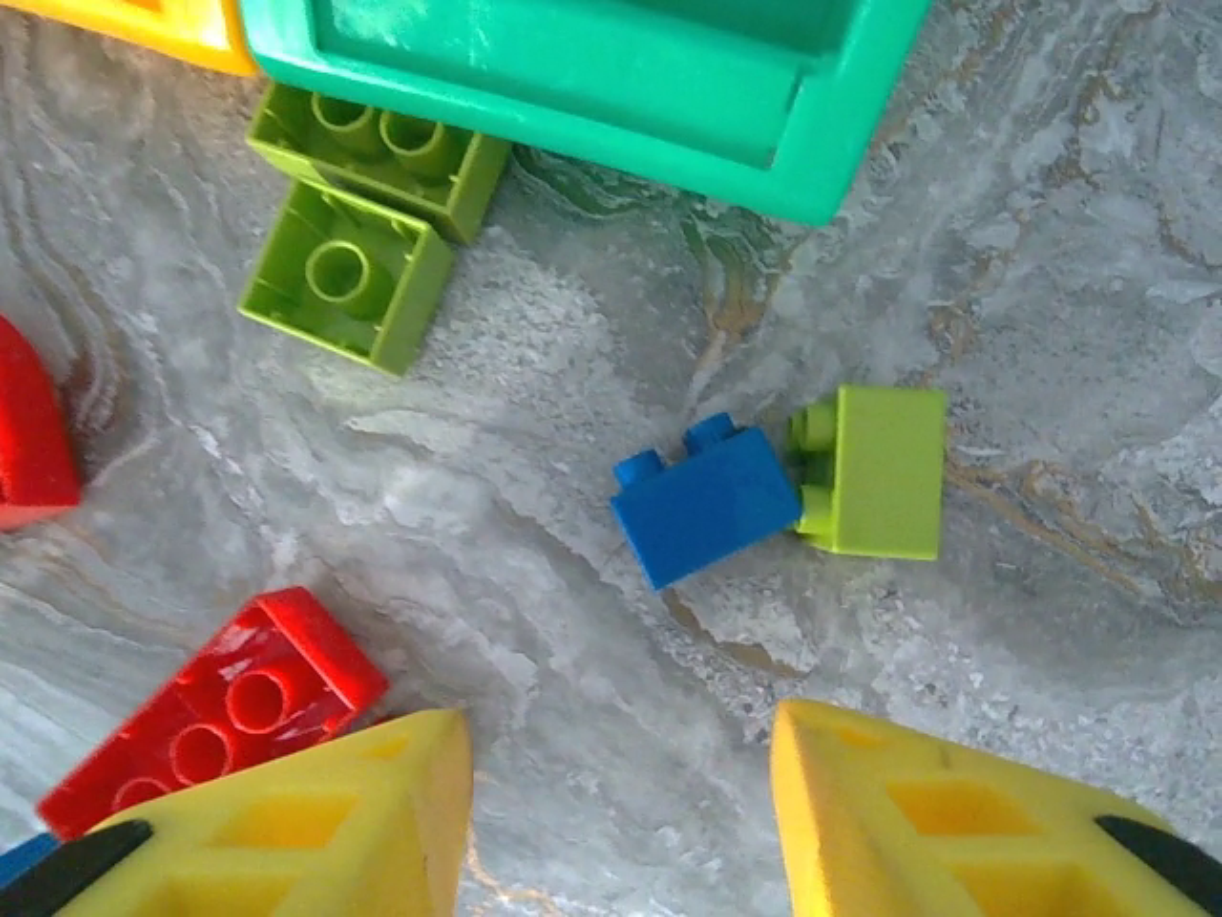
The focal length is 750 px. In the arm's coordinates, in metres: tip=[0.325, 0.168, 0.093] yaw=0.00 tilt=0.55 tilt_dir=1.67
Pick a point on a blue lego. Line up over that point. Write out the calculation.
Blue lego: at (697, 511)
Where the gripper would land: (641, 652)
Offset right in the picture ≈ 0.012 m
Offset up in the picture ≈ 0.030 m
Picture right, in the arm's axes = (cos(yaw), sin(yaw)) = (cos(0.00), sin(0.00)) = (1.000, 0.000)
Picture up, in the arm's axes = (-sin(yaw), cos(yaw)) = (0.000, 1.000)
Move = offset right × picture right + offset up × picture up = 0.012 × (1.000, 0.000) + 0.030 × (0.000, 1.000) = (0.012, 0.030) m
Target = tip + move = (0.325, 0.168) + (0.012, 0.030) = (0.337, 0.198) m
Length of the move = √(0.012² + 0.030²) = 0.032 m
Already lined up (within 0.02 m)? 0.032 ≥ 0.02, so no
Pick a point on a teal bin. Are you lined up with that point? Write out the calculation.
Teal bin: at (745, 104)
Where the gripper would land: (641, 652)
Offset right in the picture ≈ 0.023 m
Offset up in the picture ≈ 0.103 m
Picture right, in the arm's axes = (cos(yaw), sin(yaw)) = (cos(0.00), sin(0.00)) = (1.000, 0.000)
Picture up, in the arm's axes = (-sin(yaw), cos(yaw)) = (0.000, 1.000)
Move = offset right × picture right + offset up × picture up = 0.023 × (1.000, 0.000) + 0.103 × (0.000, 1.000) = (0.023, 0.103) m
Target = tip + move = (0.325, 0.168) + (0.023, 0.103) = (0.348, 0.271) m
Length of the move = √(0.023² + 0.103²) = 0.106 m
Lined up (within 0.02 m)? 0.106 ≥ 0.02, so no
